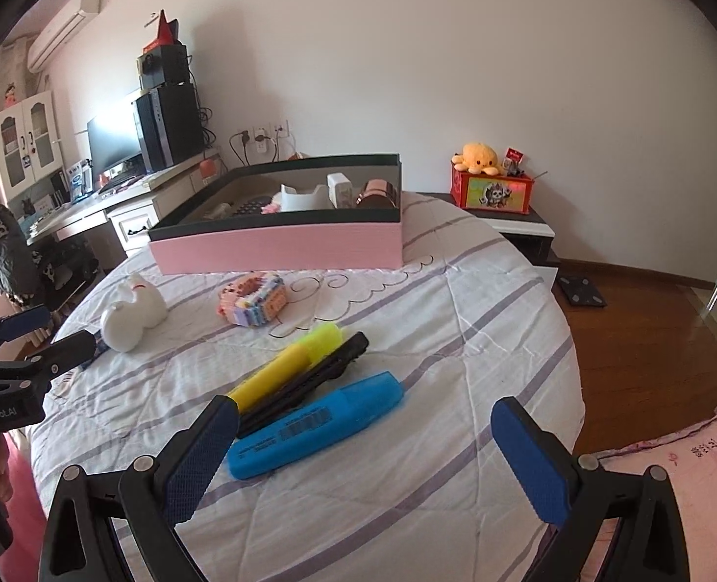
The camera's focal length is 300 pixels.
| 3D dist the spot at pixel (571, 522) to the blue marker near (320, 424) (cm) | 12 |
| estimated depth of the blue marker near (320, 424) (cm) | 14 |
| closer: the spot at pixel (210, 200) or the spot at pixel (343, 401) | spot at pixel (343, 401) |
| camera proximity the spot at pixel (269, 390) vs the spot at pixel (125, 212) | spot at pixel (269, 390) |
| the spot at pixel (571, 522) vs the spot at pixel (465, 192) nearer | spot at pixel (571, 522) |
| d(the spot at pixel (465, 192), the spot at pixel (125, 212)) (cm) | 136 |
